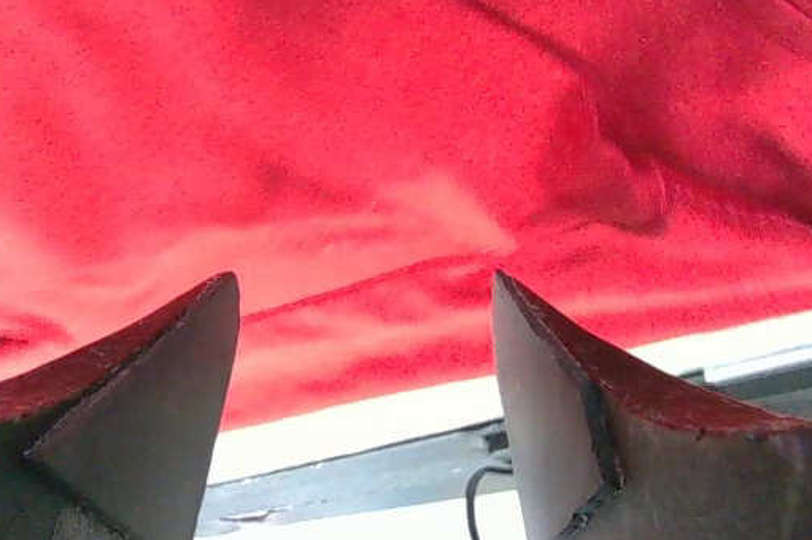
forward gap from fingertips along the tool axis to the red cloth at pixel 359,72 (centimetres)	1.9
